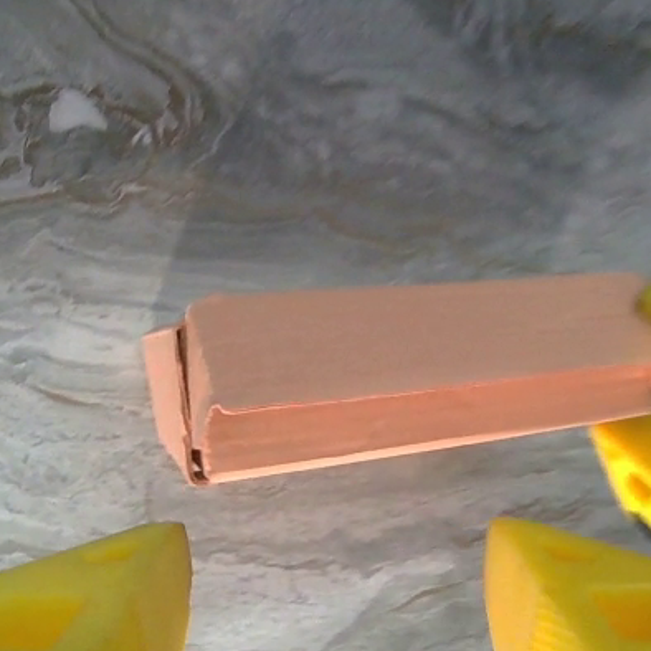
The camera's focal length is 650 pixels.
<question>Tell me the gap between the fingertips and the paper box at column 417, row 362. Measure in centimeters.</question>
<answer>About 7.3 cm straight-line.</answer>
